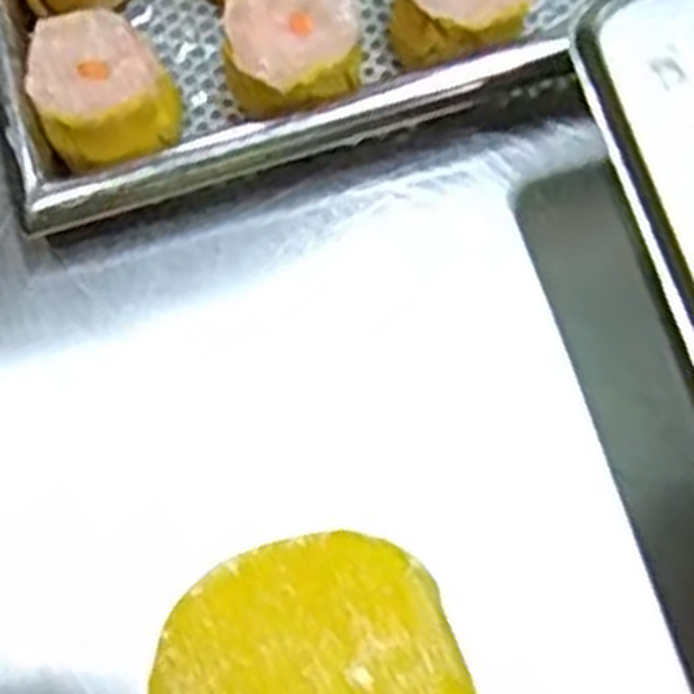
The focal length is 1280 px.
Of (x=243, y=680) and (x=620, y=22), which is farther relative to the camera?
(x=243, y=680)

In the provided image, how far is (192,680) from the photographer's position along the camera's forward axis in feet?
1.016

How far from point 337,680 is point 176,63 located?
0.170m

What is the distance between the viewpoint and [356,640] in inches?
12.32

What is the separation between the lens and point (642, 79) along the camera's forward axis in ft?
0.910

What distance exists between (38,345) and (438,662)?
135mm

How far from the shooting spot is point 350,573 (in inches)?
12.50

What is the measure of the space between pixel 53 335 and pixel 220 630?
0.093m

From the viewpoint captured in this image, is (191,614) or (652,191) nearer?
(652,191)

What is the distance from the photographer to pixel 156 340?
35.3 centimetres

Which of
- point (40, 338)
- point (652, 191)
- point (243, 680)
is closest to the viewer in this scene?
point (652, 191)

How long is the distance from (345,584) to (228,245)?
101 mm

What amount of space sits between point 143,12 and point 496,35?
0.100 metres

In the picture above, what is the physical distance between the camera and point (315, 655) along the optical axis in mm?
313

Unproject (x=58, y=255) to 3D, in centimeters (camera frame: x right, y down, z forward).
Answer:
(-7.7, -2.5, 33.9)

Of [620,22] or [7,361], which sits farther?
[7,361]

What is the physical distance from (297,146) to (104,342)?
0.077m

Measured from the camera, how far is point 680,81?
0.912ft

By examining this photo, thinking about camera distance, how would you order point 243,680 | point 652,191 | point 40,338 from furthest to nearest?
point 40,338, point 243,680, point 652,191

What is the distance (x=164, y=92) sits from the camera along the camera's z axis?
0.322 metres

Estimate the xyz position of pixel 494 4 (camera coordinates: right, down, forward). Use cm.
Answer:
(3.7, -8.5, 31.6)

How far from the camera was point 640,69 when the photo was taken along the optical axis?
0.278 meters

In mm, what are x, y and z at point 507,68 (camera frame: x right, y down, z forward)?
(41, -71, 326)
